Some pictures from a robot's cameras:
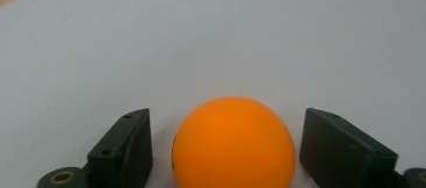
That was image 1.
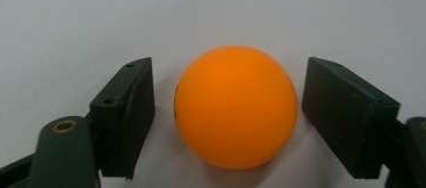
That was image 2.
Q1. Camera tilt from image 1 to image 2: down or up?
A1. Down.

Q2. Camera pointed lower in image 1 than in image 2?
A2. No.

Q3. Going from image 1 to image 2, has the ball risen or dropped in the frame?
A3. Risen.

